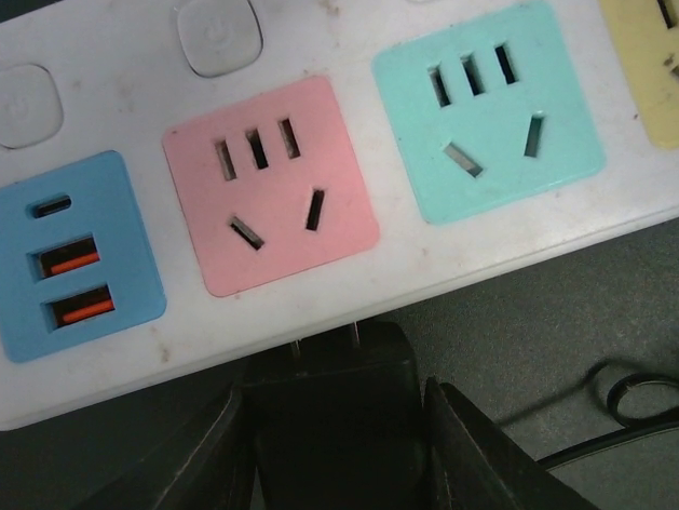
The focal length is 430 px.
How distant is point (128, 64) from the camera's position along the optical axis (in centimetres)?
8.2

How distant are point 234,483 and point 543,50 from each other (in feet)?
0.298

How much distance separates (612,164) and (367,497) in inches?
3.06

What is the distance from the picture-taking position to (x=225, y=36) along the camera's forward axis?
0.080 m

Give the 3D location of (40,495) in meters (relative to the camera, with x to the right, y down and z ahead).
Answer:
(-0.083, 0.066, 0.115)

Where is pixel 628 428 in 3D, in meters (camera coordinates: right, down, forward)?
(0.074, 0.044, 0.107)

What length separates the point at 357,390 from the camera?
8.1 cm

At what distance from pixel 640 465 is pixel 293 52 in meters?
0.129

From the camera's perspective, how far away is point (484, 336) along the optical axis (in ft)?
0.353

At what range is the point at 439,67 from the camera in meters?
0.078

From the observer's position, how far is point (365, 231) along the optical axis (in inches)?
3.07

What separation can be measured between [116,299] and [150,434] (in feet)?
0.172

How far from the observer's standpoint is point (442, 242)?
77mm

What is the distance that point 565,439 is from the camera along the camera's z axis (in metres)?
0.108

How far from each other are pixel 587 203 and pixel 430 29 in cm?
4.3

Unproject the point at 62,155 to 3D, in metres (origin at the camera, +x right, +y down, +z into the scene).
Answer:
(-0.054, -0.019, 0.082)

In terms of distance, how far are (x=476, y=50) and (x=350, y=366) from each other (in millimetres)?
63

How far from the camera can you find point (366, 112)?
0.256 feet
